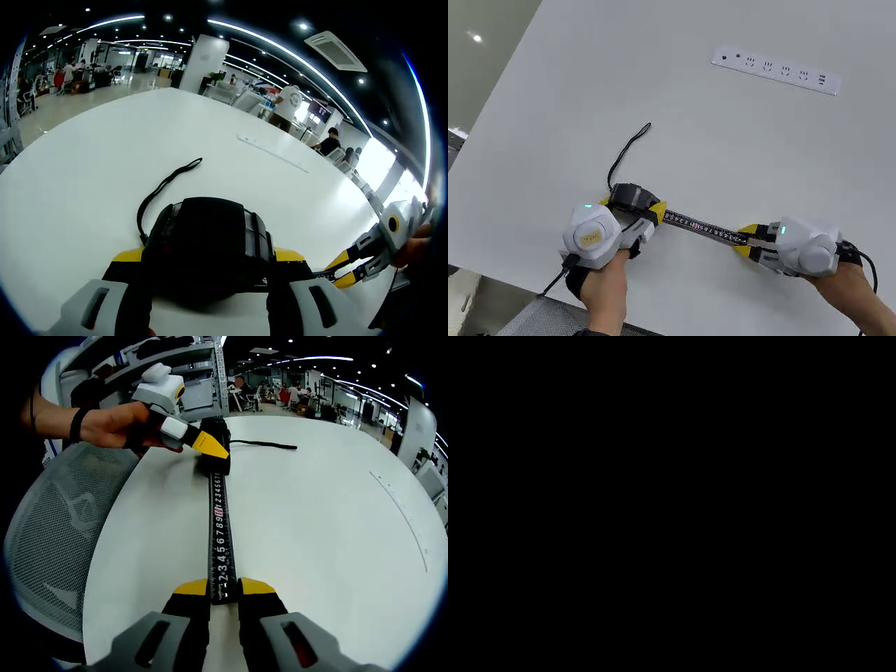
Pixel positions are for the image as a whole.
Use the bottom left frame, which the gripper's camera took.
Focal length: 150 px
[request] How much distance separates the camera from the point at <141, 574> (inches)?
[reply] 5.4 in
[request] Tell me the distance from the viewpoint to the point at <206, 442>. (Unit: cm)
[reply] 19.9 cm
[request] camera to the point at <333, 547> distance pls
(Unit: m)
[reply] 0.138 m
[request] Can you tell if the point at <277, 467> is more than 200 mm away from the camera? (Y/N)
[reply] Y
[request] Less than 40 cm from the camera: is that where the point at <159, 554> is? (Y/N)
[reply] Y
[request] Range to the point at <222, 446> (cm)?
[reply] 20.8 cm
